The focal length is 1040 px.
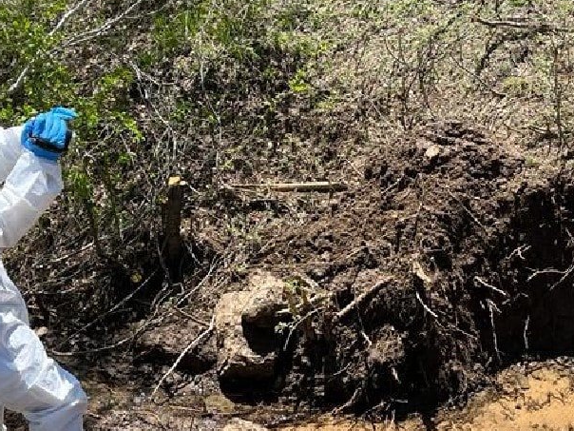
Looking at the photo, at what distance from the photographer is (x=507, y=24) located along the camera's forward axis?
5.63m

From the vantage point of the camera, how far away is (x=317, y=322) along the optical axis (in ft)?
14.5

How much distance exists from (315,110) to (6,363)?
2.62m

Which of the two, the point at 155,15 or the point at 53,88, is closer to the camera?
the point at 53,88

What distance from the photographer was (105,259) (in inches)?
195

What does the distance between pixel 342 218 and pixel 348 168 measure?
38cm

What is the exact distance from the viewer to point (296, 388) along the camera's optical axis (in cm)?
442

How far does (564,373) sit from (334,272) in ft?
3.75

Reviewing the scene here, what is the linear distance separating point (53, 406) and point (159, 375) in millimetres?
1181

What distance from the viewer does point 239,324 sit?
4472 millimetres

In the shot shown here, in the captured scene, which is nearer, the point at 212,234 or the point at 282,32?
the point at 212,234

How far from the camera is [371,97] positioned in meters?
5.40

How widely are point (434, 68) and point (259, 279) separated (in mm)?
1618

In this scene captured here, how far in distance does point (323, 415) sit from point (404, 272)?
703 millimetres

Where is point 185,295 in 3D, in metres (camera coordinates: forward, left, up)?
(4.78, 0.45, -0.36)

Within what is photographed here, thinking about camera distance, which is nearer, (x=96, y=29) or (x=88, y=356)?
(x=88, y=356)

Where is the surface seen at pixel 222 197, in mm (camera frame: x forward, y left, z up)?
(5162, 308, 87)

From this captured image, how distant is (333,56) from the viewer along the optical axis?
18.9 feet

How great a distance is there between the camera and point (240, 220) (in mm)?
5052

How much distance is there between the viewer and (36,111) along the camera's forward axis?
4.53 metres

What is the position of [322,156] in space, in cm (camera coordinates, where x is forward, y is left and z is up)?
(524, -18, 29)
